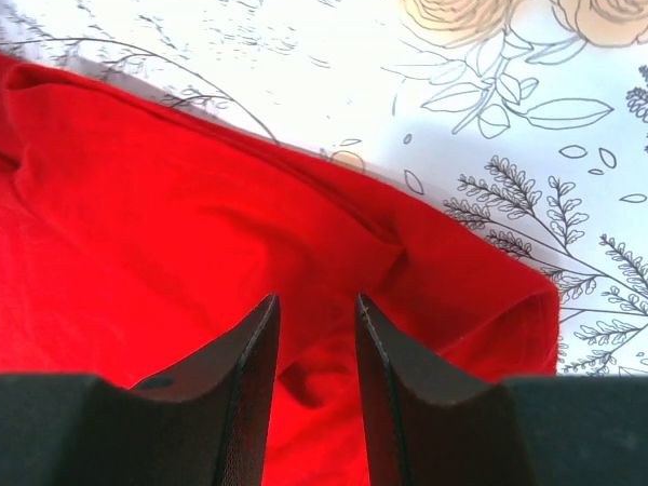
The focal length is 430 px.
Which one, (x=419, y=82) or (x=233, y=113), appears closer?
(x=419, y=82)

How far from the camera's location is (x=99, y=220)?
0.197 metres

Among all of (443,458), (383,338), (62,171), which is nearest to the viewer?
(443,458)

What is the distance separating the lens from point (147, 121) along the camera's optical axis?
0.517 ft

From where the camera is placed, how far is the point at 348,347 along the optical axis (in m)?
0.181

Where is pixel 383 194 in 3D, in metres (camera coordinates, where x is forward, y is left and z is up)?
(0.142, -0.020, 0.016)

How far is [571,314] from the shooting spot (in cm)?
14.3

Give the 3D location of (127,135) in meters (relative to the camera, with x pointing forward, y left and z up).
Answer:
(0.164, 0.076, 0.042)

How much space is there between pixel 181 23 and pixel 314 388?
0.524ft

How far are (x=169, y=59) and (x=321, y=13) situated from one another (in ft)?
0.212

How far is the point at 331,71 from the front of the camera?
138mm

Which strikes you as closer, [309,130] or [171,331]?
[309,130]

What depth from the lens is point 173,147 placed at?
0.523 feet

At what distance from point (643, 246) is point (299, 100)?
116 mm

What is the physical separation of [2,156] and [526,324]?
0.252 m

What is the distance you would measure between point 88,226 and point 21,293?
0.142 meters

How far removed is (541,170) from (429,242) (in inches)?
1.54

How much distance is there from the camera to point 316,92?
0.469ft

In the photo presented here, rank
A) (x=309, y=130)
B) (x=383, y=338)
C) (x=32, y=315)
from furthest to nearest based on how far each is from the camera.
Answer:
1. (x=32, y=315)
2. (x=309, y=130)
3. (x=383, y=338)

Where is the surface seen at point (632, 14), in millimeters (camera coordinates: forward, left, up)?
(103, -74, 55)

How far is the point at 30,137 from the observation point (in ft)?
0.554

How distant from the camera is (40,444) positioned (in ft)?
0.099

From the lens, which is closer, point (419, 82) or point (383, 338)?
point (383, 338)
